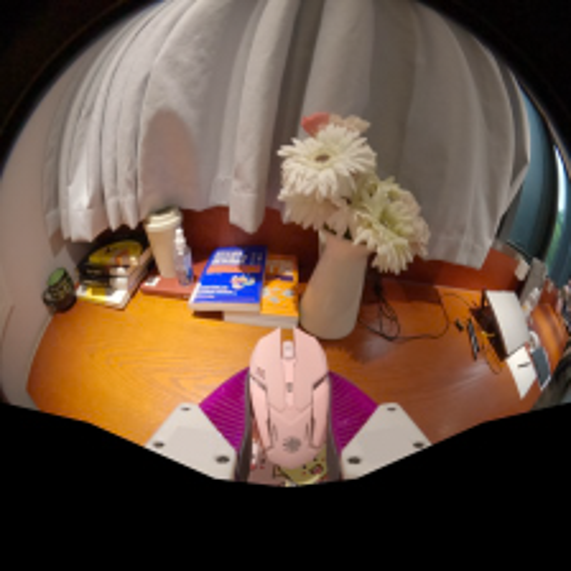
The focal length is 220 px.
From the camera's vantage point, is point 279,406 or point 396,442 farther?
point 279,406

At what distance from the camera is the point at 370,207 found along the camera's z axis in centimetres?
24.8

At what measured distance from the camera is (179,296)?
1.539 ft

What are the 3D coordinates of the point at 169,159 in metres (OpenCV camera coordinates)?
(-0.221, -0.238, 0.330)

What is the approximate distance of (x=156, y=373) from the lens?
325 millimetres

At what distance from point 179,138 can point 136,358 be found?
41.9 centimetres

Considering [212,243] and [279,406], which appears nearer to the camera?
[279,406]

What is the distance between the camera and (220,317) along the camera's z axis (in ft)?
1.483

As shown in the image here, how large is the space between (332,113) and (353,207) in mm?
198

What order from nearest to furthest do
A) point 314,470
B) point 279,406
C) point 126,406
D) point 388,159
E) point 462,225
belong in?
point 279,406 → point 314,470 → point 126,406 → point 462,225 → point 388,159

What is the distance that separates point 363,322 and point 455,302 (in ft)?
1.320

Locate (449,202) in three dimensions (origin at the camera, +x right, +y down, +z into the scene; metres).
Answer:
(0.324, -0.163, 0.327)

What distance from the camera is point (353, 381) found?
36.4 centimetres

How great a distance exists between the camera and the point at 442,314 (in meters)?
0.529

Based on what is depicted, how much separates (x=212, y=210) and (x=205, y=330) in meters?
0.294

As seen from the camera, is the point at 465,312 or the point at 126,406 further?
the point at 465,312

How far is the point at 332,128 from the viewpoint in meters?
0.229

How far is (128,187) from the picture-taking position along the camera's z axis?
30.3 centimetres

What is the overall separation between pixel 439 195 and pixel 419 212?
0.156 meters

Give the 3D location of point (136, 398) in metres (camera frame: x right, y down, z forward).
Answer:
(-0.255, 0.195, 0.275)

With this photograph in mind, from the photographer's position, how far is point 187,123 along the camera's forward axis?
11.43 inches

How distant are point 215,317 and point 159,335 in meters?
0.128

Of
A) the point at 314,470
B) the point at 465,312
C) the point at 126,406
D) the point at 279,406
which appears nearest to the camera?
the point at 279,406
